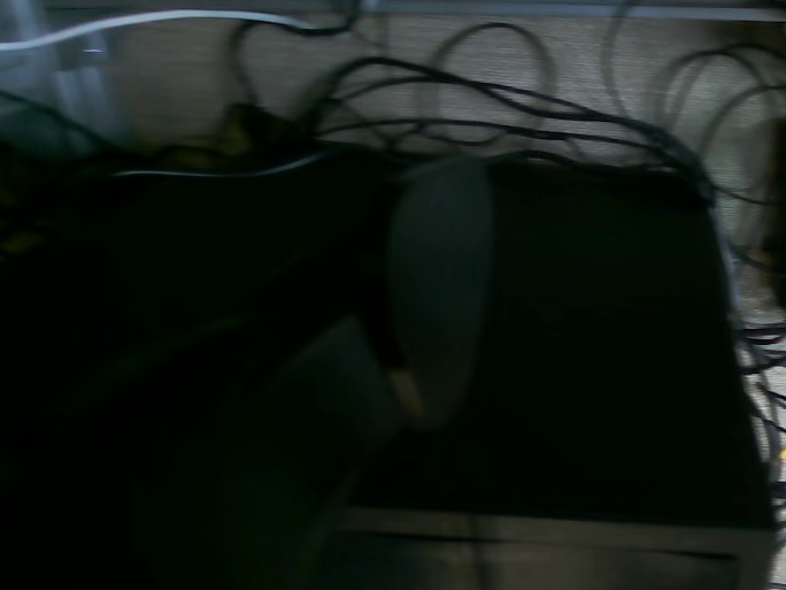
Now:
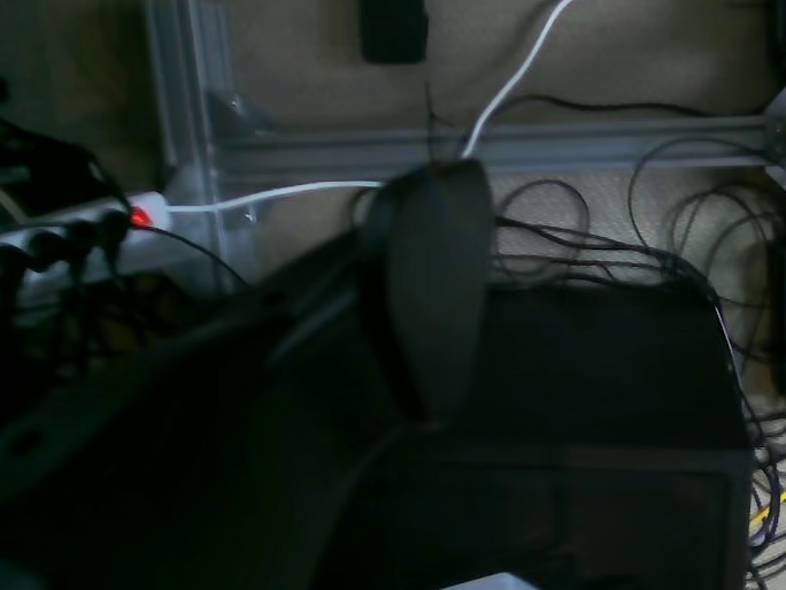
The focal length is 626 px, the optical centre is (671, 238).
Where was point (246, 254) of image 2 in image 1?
[98, 101]
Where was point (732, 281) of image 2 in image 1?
[732, 165]
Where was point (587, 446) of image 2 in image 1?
[528, 518]
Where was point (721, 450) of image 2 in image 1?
[735, 528]
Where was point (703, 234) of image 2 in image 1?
[701, 105]
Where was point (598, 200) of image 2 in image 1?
[565, 54]
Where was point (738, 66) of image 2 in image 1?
out of view
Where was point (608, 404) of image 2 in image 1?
[565, 416]
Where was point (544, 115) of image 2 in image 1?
out of view
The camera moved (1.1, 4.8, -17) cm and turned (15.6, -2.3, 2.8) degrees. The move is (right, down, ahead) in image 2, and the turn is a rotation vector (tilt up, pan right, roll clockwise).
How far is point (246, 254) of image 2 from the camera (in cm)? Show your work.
Same point in image 1: (98, 101)
Lens distortion: too large to triangulate
Estimated depth ≈ 82.6 cm
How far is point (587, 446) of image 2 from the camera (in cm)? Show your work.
Same point in image 1: (528, 518)
Lens distortion: small
Without the rotation = (528, 518) rotated by (-15.6, 2.3, -2.8) degrees = (551, 762)
Parallax in y = 762 − 446 = 316 px
Pixels from centre = 762 − 238 = 524 px
Depth = (focal length × move down − pixels from centre × move ahead) / parallax = (626 × 4.8 − 524 × (-17)) / 316 = (3004.8 − (-8908)) / 316 = 11912.8 / 316 = 37.7 cm
